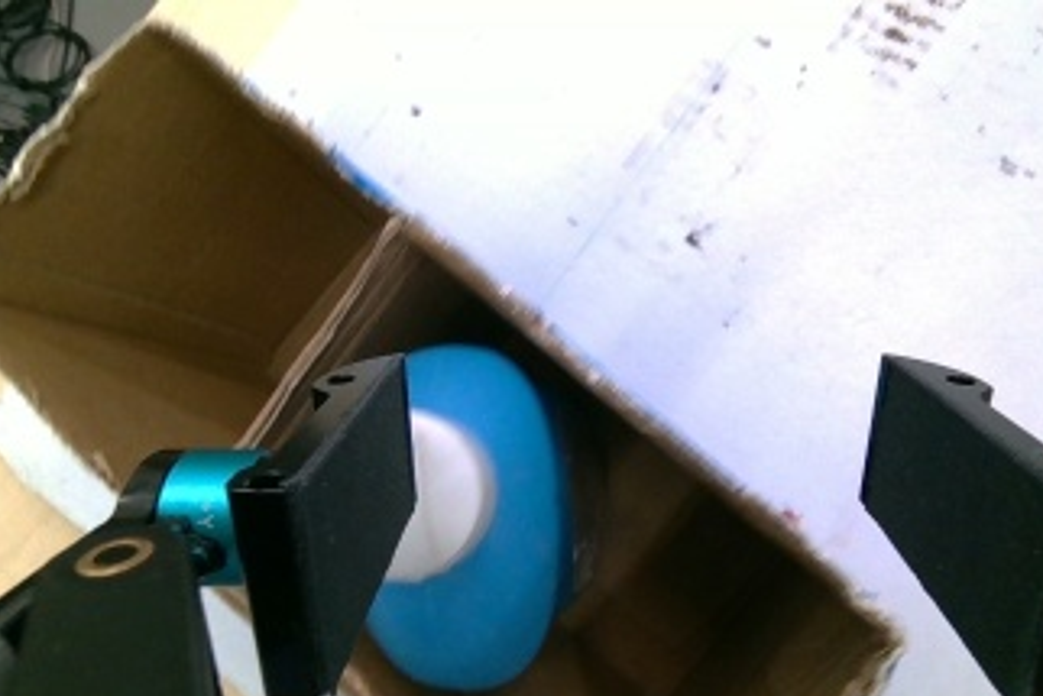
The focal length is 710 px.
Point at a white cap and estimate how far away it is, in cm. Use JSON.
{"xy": [451, 471], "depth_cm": 15.1}
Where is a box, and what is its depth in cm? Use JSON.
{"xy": [176, 270], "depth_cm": 26.1}
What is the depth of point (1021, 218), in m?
0.31
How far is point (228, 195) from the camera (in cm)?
25.9
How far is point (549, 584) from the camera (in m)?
0.17
